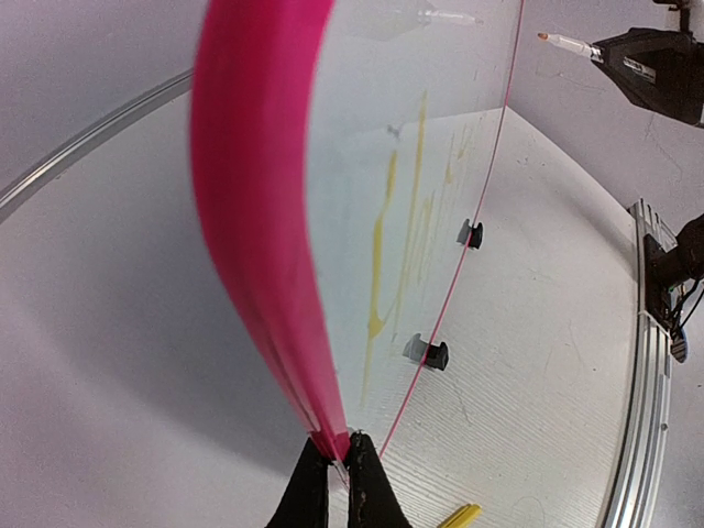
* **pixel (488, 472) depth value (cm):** 28.5
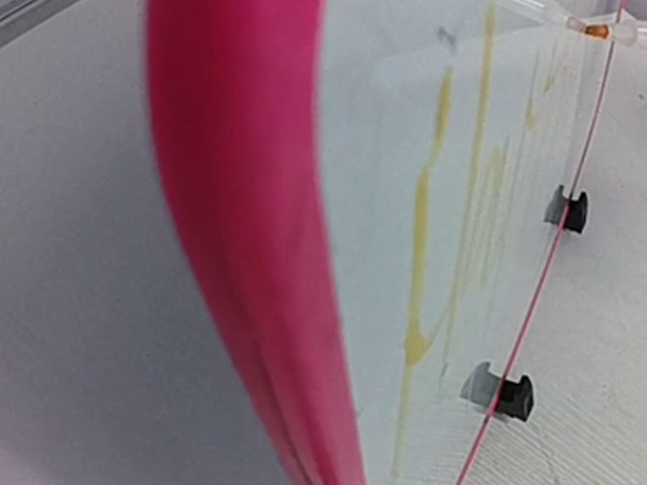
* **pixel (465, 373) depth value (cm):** 32.1
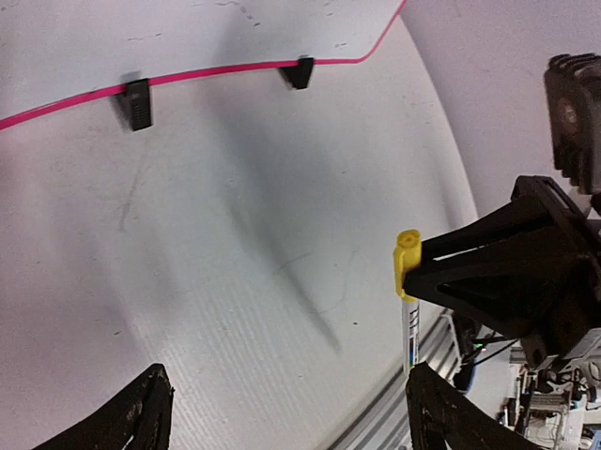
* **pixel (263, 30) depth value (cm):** 19.9
